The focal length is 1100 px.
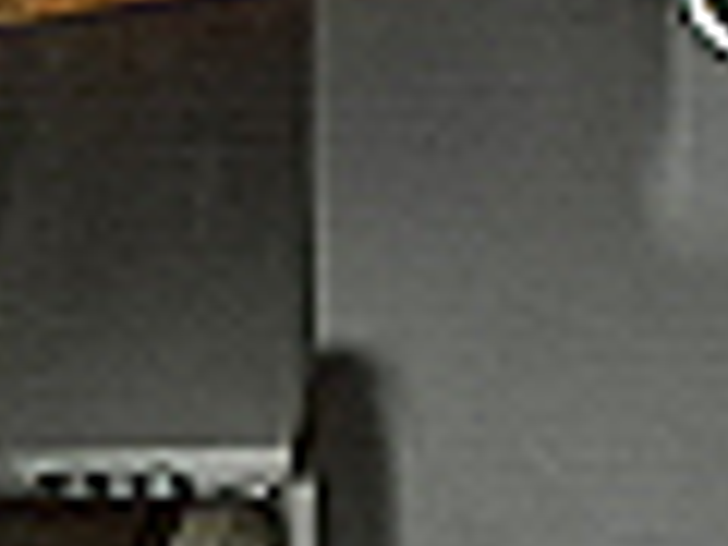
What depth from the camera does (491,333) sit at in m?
0.409

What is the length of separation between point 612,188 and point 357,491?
14.5 cm

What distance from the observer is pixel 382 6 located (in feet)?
1.483

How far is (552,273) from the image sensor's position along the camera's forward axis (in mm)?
412

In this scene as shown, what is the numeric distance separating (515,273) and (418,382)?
0.054 meters

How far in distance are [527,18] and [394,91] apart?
5.7 cm

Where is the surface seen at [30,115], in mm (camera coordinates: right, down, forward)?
(-163, -77, 527)

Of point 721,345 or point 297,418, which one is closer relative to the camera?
point 721,345

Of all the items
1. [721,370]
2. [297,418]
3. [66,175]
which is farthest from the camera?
[66,175]

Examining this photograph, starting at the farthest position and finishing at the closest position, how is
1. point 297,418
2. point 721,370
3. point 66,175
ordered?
1. point 66,175
2. point 297,418
3. point 721,370

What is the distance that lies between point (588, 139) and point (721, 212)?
5.4cm

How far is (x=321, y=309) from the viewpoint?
0.422 meters

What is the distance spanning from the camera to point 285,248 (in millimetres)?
465

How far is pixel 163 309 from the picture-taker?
18.55 inches

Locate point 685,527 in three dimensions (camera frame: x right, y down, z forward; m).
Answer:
(0.108, 0.087, 0.381)

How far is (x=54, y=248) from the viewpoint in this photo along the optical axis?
495 millimetres

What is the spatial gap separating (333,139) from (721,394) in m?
0.173

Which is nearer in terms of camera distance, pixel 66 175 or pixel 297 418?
pixel 297 418

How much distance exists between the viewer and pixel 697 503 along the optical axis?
382mm

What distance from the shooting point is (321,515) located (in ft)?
1.230

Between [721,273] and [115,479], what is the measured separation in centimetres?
25.1

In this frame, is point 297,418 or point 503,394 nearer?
point 503,394

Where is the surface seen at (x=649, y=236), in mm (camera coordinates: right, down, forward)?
(101, -13, 409)
